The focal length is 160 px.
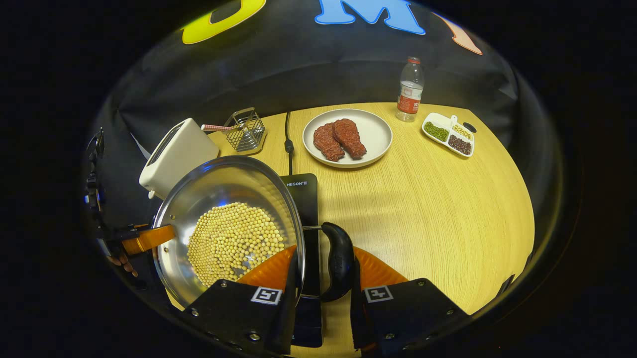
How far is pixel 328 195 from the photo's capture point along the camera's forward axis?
0.985 ft

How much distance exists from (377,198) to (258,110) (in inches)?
18.97

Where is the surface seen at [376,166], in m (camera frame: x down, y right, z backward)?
(-0.039, 0.119, -0.317)

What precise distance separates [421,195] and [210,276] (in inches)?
15.73

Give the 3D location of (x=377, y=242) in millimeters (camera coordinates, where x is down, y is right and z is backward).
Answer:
(112, 95, -233)

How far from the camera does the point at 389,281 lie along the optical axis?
7.4 centimetres

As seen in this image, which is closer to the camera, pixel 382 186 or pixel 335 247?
pixel 335 247

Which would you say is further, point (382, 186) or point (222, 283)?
point (382, 186)

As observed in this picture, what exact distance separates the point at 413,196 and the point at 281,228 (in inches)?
9.41

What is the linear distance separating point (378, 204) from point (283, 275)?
0.741 feet

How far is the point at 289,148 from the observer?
0.337 metres

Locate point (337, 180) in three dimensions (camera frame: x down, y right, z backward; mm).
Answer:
(-5, 35, -315)

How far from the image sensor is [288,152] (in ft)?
1.098

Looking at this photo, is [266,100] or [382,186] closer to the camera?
[382,186]

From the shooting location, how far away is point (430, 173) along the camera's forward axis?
0.281m

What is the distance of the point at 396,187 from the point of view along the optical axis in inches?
11.11

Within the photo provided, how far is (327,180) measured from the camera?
31.8 cm

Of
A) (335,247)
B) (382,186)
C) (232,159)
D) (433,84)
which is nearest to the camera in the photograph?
(335,247)

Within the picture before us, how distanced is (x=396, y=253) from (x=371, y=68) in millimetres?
533

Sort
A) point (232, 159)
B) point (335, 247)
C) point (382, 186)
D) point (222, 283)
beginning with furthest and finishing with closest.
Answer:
1. point (382, 186)
2. point (232, 159)
3. point (335, 247)
4. point (222, 283)

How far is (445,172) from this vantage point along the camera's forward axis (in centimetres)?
27.4

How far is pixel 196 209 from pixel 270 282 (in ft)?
0.763

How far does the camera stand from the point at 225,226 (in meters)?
0.211
